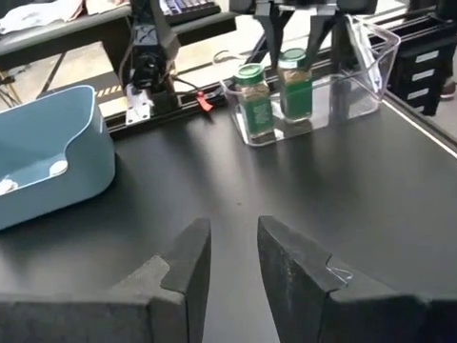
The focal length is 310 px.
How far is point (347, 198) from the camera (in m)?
0.38
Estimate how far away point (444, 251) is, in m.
0.30
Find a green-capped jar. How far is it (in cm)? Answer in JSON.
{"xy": [251, 85], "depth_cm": 44.4}
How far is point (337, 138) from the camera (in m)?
0.46
